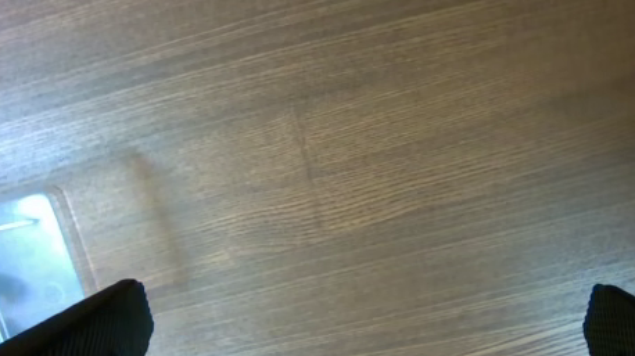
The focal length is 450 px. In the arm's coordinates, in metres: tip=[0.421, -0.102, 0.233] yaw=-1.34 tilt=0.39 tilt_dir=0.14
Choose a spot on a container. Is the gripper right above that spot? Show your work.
Container: at (2, 236)
Going straight down, the gripper lands at: (357, 171)
Offset right in the picture ≈ -0.271 m
Offset up in the picture ≈ -0.051 m
Picture right, in the arm's axes = (cos(yaw), sin(yaw)) = (cos(-1.34), sin(-1.34)) = (0.229, -0.973)
Picture up, in the arm's axes = (-sin(yaw), cos(yaw)) = (0.973, 0.229)
Move = offset right × picture right + offset up × picture up = -0.271 × (0.229, -0.973) + (-0.051) × (0.973, 0.229) = (-0.112, 0.252) m
Goal = tip + move = (0.421, -0.102) + (-0.112, 0.252) = (0.309, 0.150) m
Length of the move = √((-0.112)² + 0.252²) = 0.276 m
Lined up (within 0.02 m)? 0.276 ≥ 0.02, so no
